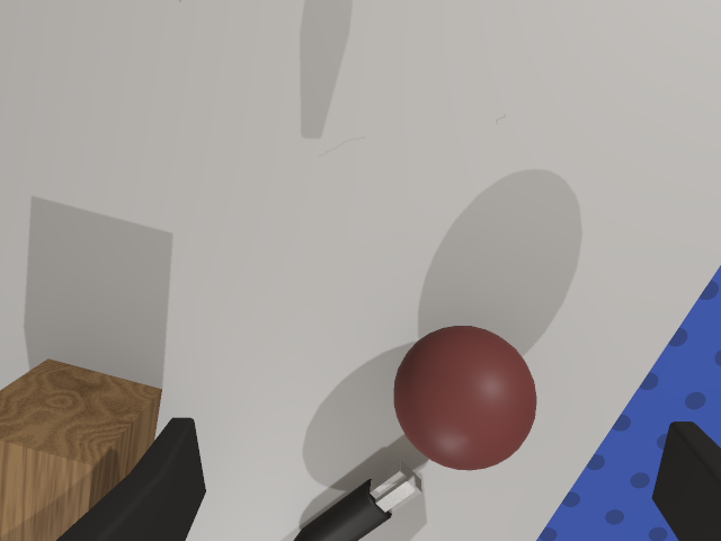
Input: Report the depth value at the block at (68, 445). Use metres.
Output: 0.153
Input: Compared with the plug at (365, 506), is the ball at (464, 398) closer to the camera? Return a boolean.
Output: true
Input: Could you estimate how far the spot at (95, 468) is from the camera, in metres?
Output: 0.150
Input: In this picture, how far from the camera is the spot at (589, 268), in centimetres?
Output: 16.5
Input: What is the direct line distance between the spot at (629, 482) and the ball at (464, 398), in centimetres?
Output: 9.7
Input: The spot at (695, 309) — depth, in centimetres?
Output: 16.8
